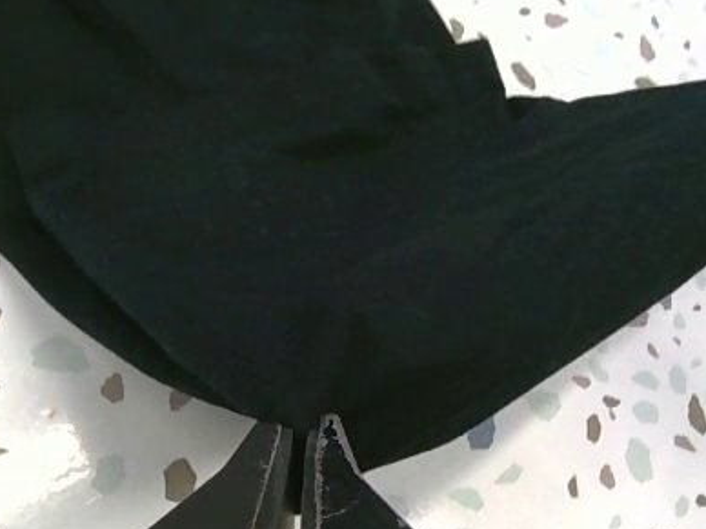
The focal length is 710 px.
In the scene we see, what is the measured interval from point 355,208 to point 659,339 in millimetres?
179

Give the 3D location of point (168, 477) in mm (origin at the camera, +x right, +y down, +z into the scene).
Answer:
(-67, 77, 250)

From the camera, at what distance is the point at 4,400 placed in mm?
241

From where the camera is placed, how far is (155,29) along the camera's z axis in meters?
0.318

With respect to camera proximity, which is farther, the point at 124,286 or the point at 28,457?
the point at 124,286

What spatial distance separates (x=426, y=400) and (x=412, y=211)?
178 millimetres

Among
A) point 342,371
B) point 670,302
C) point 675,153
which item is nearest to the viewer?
point 342,371

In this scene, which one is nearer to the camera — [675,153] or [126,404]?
[675,153]

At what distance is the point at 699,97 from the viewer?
24.1cm

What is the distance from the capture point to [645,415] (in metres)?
0.345

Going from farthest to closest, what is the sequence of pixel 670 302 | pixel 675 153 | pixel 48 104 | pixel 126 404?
pixel 670 302 → pixel 48 104 → pixel 126 404 → pixel 675 153

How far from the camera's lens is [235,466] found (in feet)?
0.353

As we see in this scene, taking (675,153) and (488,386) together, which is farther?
(675,153)

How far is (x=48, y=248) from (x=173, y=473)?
0.097 metres

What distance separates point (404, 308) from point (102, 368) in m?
0.142

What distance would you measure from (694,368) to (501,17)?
0.231 metres

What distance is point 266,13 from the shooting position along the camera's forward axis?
1.146 feet

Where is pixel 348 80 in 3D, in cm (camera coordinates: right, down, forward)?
(-0.2, -8.7, 34.4)

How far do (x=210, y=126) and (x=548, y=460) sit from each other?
0.209m

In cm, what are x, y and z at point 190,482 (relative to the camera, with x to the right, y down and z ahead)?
(-5.9, 7.9, 25.2)

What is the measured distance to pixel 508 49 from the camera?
0.425m

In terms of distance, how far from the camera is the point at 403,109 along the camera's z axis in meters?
0.352

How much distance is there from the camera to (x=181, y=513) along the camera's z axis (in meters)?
0.089
